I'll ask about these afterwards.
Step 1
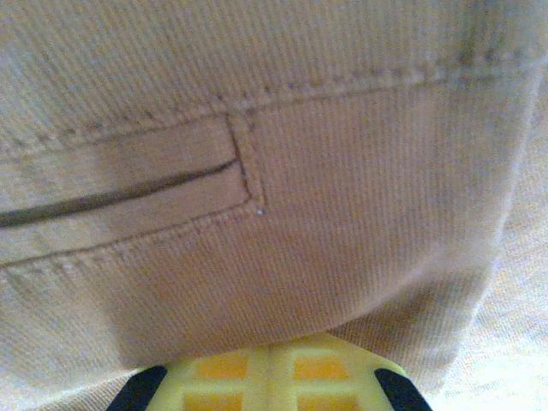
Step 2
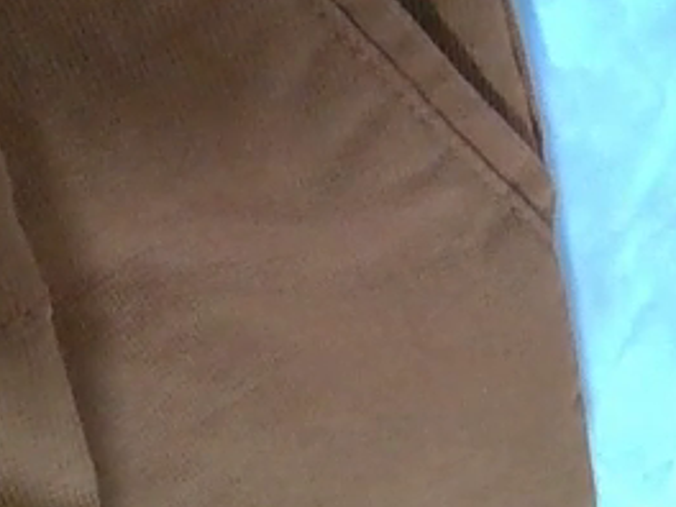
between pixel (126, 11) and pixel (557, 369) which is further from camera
Pixel (557, 369)
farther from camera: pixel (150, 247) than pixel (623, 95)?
Nope
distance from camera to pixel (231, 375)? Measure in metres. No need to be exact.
Roughly 0.14 m
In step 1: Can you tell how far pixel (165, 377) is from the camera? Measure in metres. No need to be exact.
Roughly 0.06 m
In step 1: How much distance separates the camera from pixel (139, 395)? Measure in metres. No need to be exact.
Roughly 0.06 m
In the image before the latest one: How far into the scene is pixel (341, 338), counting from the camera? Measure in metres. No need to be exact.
Roughly 0.08 m
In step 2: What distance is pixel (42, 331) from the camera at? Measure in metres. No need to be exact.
Roughly 0.12 m
